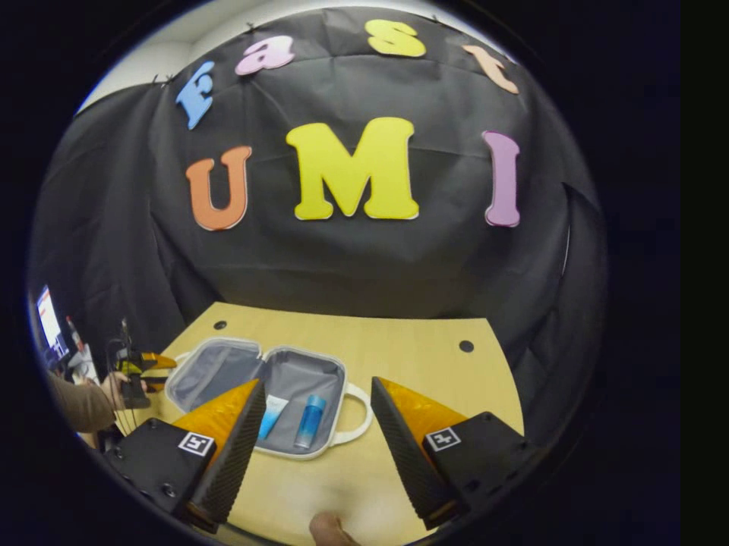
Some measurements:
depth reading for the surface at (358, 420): 448 mm.
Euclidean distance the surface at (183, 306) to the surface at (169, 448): 1153 mm.
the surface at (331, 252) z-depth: 757 mm.
